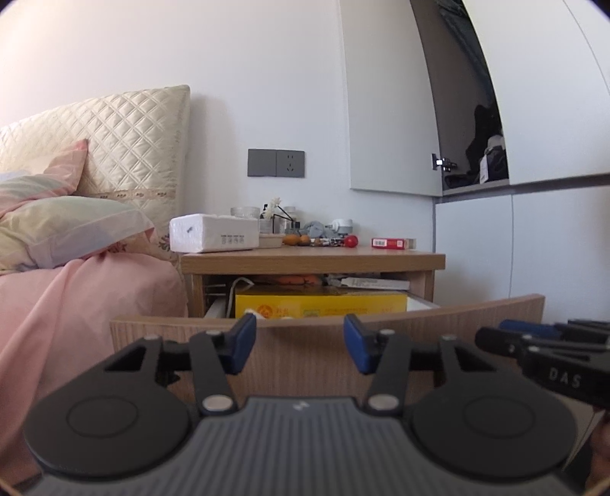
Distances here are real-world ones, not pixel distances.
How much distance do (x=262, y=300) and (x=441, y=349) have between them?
322 millimetres

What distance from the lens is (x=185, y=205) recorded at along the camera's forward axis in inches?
30.80

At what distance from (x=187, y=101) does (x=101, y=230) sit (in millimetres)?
522

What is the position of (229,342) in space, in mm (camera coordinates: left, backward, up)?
(28, -102, -34)

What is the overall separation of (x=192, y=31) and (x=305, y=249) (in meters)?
0.909

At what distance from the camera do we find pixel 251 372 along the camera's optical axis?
0.178m

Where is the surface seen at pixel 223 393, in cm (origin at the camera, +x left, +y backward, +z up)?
(2.0, -6.4, -3.6)

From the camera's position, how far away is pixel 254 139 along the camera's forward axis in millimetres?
809

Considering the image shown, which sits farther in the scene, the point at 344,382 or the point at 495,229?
the point at 495,229

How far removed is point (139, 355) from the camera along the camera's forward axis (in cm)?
8.2

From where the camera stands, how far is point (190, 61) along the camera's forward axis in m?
0.740

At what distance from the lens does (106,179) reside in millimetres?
597

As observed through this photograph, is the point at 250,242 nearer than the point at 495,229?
Yes

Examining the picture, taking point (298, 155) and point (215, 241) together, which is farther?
point (298, 155)

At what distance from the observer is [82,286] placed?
26.0 cm

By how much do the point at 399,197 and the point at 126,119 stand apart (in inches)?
34.93

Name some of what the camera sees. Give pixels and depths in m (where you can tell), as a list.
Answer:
- red ball [352, 240]: 0.641 m
- red pack [393, 243]
- yellow box [324, 303]: 0.407 m
- white tissue box [214, 233]: 0.418 m
- nightstand [313, 258]: 0.385 m
- bed [76, 298]: 0.232 m

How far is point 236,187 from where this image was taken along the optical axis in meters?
0.811
